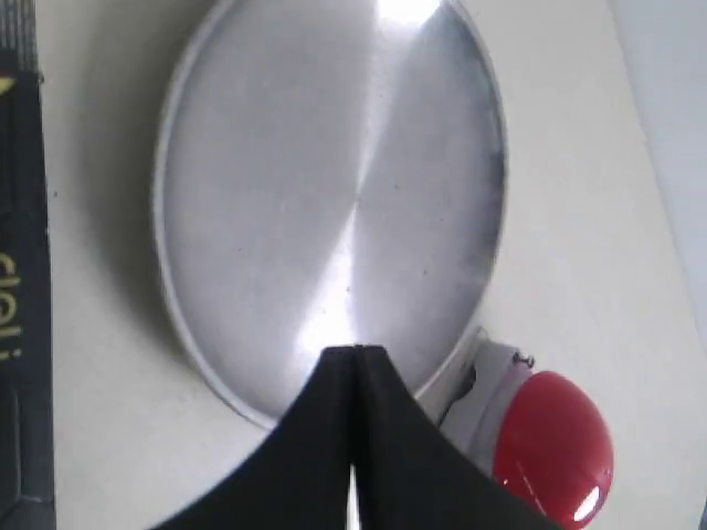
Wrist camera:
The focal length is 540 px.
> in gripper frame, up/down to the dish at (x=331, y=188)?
0.011 m up
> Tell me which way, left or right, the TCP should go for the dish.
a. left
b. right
a.
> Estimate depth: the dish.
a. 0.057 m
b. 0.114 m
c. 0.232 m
c.
